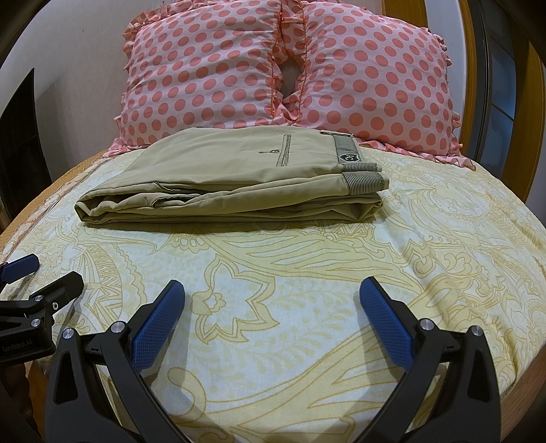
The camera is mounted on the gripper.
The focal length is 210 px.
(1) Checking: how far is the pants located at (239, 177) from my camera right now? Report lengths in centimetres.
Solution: about 16.0 cm
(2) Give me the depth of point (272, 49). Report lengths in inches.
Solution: about 14.1 in
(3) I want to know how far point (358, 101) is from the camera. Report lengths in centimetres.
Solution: about 33.1 cm
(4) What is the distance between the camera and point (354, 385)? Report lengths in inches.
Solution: about 2.8 in
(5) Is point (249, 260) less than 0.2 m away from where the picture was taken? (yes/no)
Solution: yes
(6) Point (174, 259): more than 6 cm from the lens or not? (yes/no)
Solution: yes
